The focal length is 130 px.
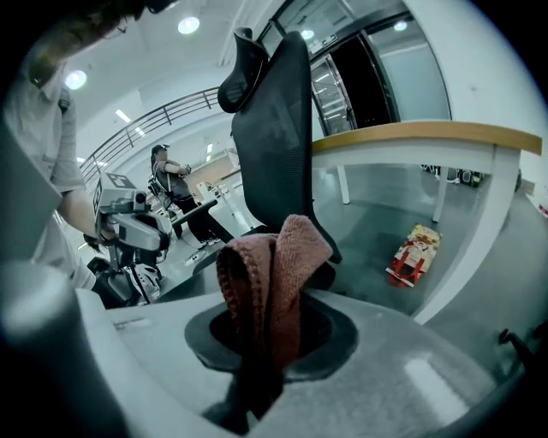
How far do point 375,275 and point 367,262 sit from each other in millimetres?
112

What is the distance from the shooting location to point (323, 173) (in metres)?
2.66

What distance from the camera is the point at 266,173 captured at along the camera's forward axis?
37.2 centimetres

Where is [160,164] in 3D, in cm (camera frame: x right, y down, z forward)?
(-130.1, -66.7, 110.8)

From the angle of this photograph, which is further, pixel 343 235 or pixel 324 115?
pixel 324 115

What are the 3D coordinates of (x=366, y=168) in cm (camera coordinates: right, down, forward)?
(166.5, -100.9, 196.6)

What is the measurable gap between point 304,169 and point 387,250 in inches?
34.88

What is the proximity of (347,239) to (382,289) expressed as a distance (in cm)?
47.0

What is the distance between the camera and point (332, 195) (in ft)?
5.38

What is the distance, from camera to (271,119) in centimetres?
26.2

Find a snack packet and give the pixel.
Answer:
[413, 254]

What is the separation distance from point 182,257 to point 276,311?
238.8cm

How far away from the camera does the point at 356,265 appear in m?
0.73

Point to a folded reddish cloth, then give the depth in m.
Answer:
(276, 265), 0.084 m

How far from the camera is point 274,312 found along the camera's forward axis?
0.264ft

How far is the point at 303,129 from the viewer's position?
8.09 inches

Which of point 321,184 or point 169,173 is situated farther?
point 321,184

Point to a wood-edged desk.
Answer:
(428,138)

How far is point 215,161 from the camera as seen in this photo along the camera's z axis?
525.3cm

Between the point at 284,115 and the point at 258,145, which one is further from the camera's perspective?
the point at 258,145
